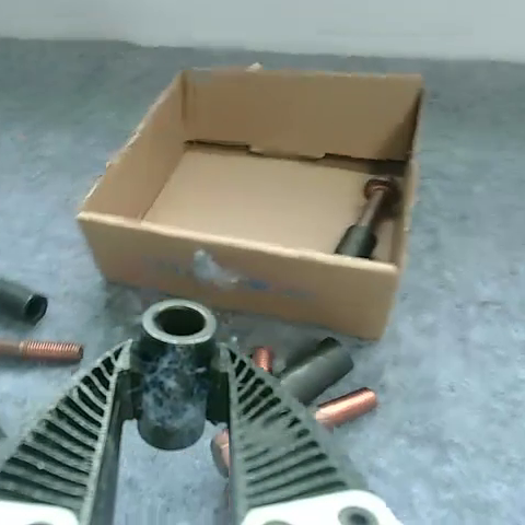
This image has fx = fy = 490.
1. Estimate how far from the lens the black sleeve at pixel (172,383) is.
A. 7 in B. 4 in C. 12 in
B
